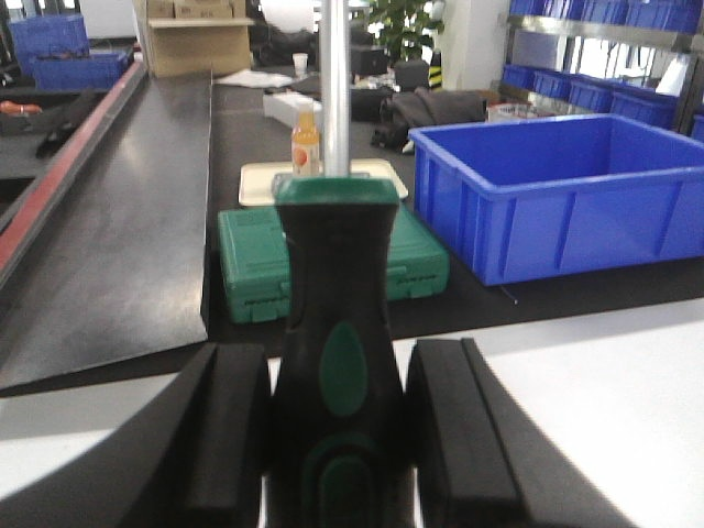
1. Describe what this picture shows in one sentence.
A gripper holds a black and green screwdriver upright over a white surface, with a green case, a bottle and blue bins on a dark table behind it.
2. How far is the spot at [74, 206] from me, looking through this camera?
111 cm
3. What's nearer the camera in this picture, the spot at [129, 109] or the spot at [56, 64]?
the spot at [129, 109]
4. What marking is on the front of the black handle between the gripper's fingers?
A green teardrop-shaped patch
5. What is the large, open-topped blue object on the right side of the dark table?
A plastic storage bin
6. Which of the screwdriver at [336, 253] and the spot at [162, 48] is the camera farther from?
the spot at [162, 48]
